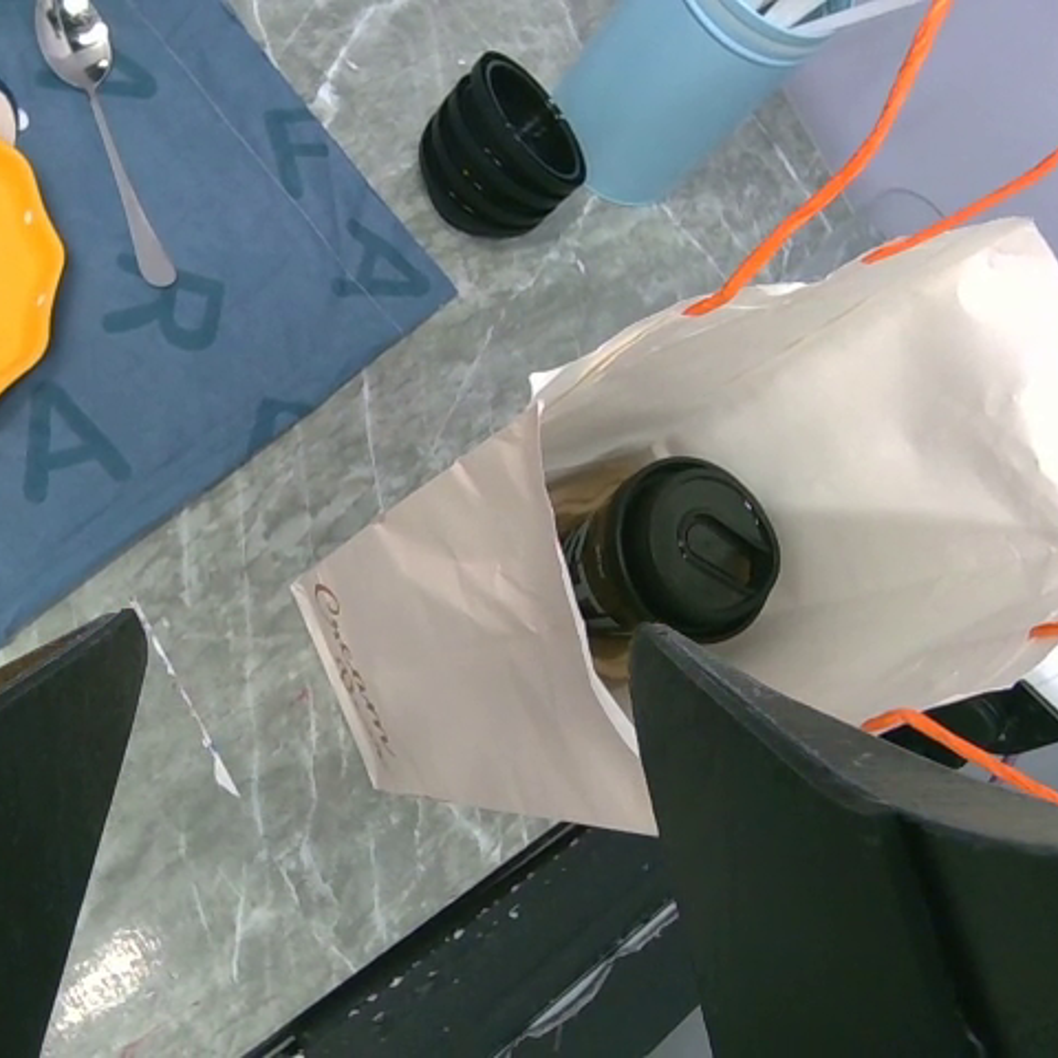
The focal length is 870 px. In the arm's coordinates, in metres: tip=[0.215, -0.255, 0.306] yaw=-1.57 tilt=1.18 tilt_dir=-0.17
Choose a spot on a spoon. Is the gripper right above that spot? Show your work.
Spoon: pixel (76, 42)
Where the gripper would land: (179, 719)
Gap right in the image ~ -0.085 m
Gap up in the image ~ 0.341 m
Image right, in the arm's axes = (cos(yaw), sin(yaw)) = (cos(-1.57), sin(-1.57)) = (0.001, -1.000)
Image up, in the arm's axes = (-sin(yaw), cos(yaw)) = (1.000, 0.001)
Move = gap right * image right + gap up * image up = -0.085 * (0.001, -1.000) + 0.341 * (1.000, 0.001) = (0.341, 0.085) m
Target = tip + move = (0.215, -0.255) + (0.341, 0.085) = (0.556, -0.170) m
Distance to move = sqrt(0.341**2 + 0.085**2) = 0.351 m
Lined up (within 0.02 m)? 0.351 >= 0.02, so no
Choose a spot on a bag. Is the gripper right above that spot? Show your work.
Bag: pixel (918, 408)
Where the gripper would land: (179, 719)
Gap right in the image ~ 0.246 m
Gap up in the image ~ 0.116 m
Image right, in the arm's axes = (cos(yaw), sin(yaw)) = (cos(-1.57), sin(-1.57)) = (0.001, -1.000)
Image up, in the arm's axes = (-sin(yaw), cos(yaw)) = (1.000, 0.001)
Move = gap right * image right + gap up * image up = 0.246 * (0.001, -1.000) + 0.116 * (1.000, 0.001) = (0.116, -0.246) m
Target = tip + move = (0.215, -0.255) + (0.116, -0.246) = (0.331, -0.501) m
Distance to move = sqrt(0.116**2 + (-0.246)**2) = 0.272 m
Lined up (within 0.02 m)? 0.272 >= 0.02, so no
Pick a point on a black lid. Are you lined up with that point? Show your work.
Black lid: pixel (697, 538)
Where the gripper would land: (179, 719)
Gap right in the image ~ 0.208 m
Gap up in the image ~ 0.081 m
Image right, in the arm's axes = (cos(yaw), sin(yaw)) = (cos(-1.57), sin(-1.57)) = (0.001, -1.000)
Image up, in the arm's axes = (-sin(yaw), cos(yaw)) = (1.000, 0.001)
Move = gap right * image right + gap up * image up = 0.208 * (0.001, -1.000) + 0.081 * (1.000, 0.001) = (0.081, -0.208) m
Target = tip + move = (0.215, -0.255) + (0.081, -0.208) = (0.296, -0.463) m
Distance to move = sqrt(0.081**2 + (-0.208)**2) = 0.223 m
Lined up (within 0.02 m)? 0.223 >= 0.02, so no
